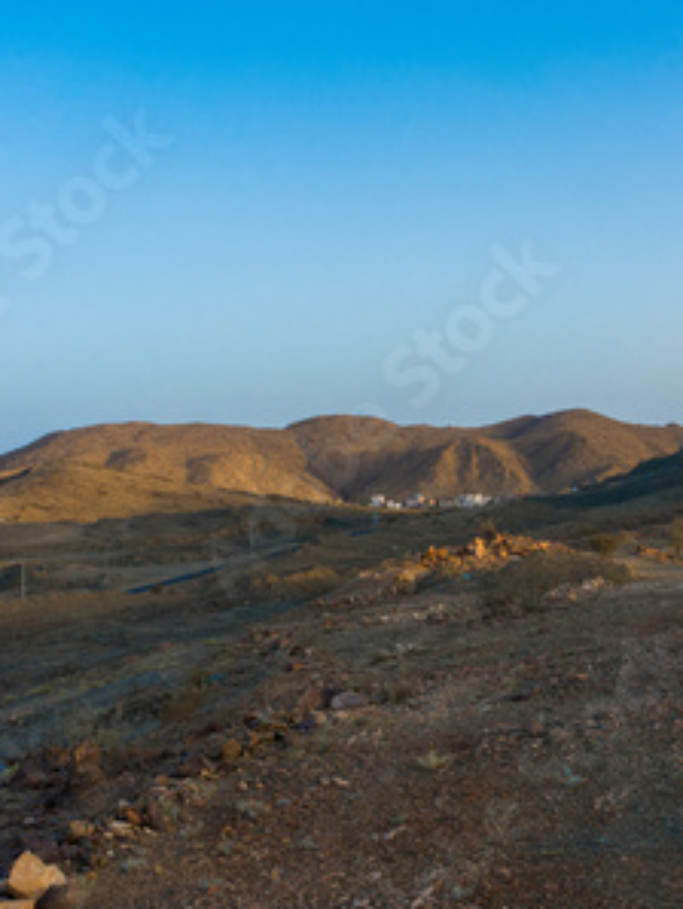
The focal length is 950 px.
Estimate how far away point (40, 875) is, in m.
5.023
